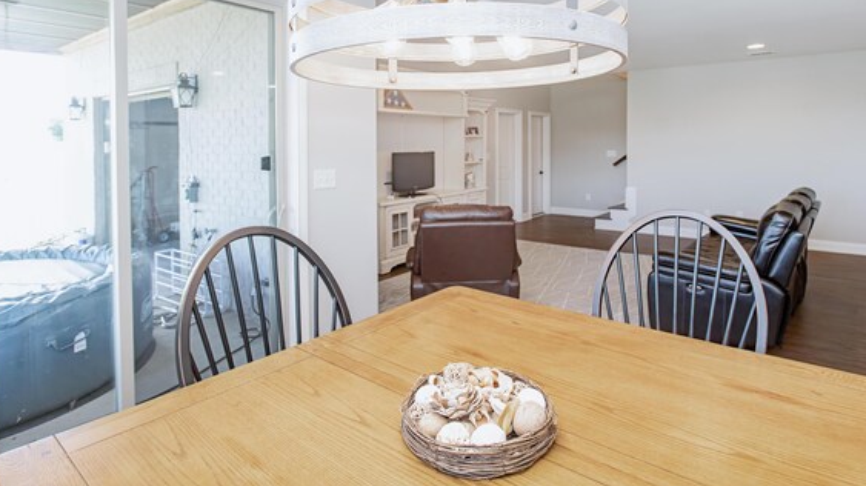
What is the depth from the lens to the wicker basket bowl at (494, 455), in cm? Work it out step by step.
Edges: (399, 426), (557, 426)
Real span parallel to the image plane ≈ 25.7 cm
Span in the image = 557 - 399 = 158 px
Focal length ≈ 510 px
Distance from the camera = focal length × real span / span in the image = 510 × 25.7 / 158 = 83.0 cm
